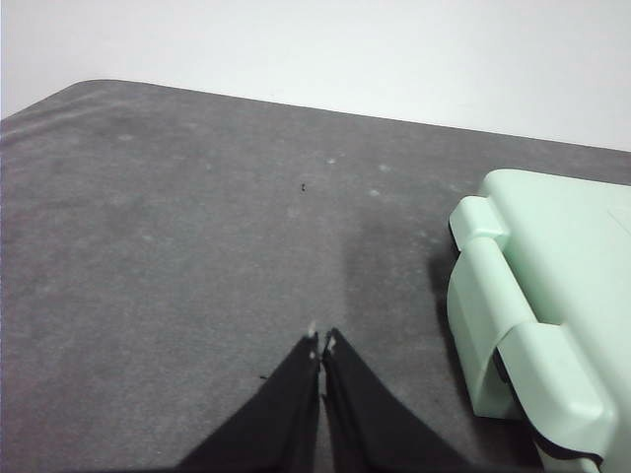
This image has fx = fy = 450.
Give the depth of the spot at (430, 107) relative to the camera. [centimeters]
68.9cm
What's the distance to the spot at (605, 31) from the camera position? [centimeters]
62.3cm
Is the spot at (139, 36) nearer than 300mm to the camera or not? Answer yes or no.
no
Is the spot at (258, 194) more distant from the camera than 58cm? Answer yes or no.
no
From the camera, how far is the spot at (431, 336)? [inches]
11.9in
